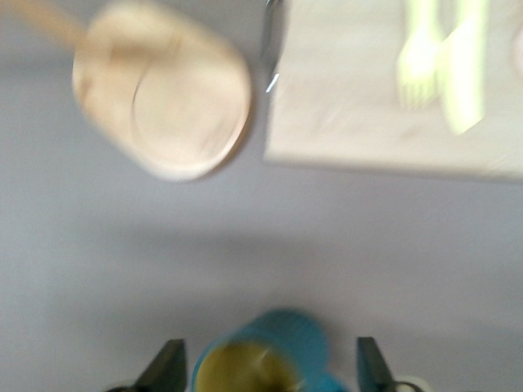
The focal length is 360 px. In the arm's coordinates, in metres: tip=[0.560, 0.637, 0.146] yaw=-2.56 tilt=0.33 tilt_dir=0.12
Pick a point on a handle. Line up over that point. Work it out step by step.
Handle: pixel (330, 383)
Spot straight below the gripper: (330, 294)
Offset right in the picture ≈ 0.000 m
Offset up in the picture ≈ -0.073 m
Picture right, in the arm's axes = (cos(yaw), sin(yaw)) = (cos(-2.56), sin(-2.56)) = (-0.836, -0.549)
Picture up, in the arm's axes = (-sin(yaw), cos(yaw)) = (0.549, -0.836)
Move = offset right × picture right + offset up × picture up = 0.000 × (-0.836, -0.549) + (-0.073) × (0.549, -0.836) = (-0.040, 0.061) m
New position = tip + move = (0.560, 0.637) + (-0.040, 0.061) = (0.520, 0.698) m
Length of the move = √((-0.040)² + 0.061²) = 0.073 m
Lined up already (within 0.02 m)? 0.073 ≥ 0.02, so no
